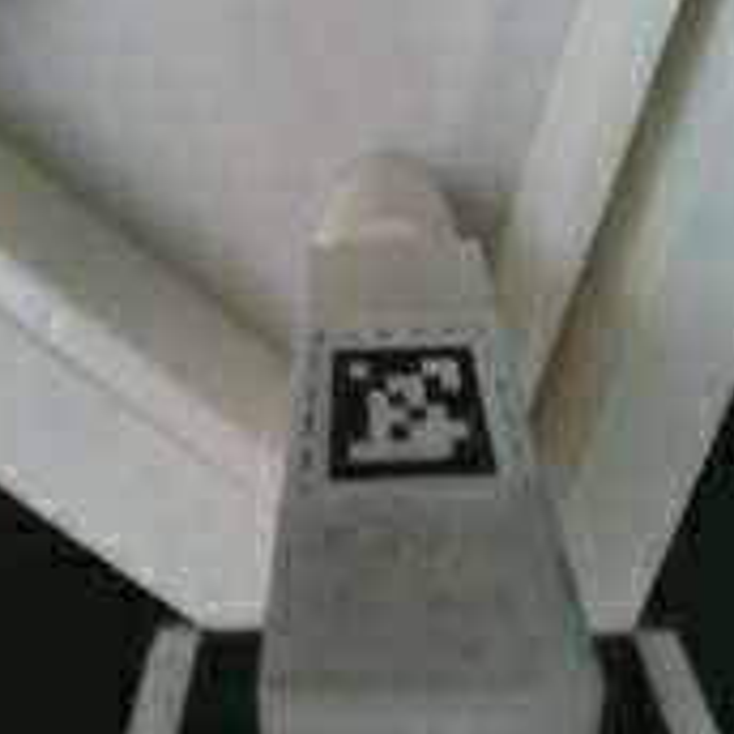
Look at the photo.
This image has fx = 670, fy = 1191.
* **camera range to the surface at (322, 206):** 14.4 cm
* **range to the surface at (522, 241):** 13.5 cm
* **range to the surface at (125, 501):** 13.1 cm
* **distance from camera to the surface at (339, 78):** 13.8 cm
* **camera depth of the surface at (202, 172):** 14.3 cm
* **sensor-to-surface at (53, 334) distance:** 12.4 cm
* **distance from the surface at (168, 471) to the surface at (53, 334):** 2.5 cm
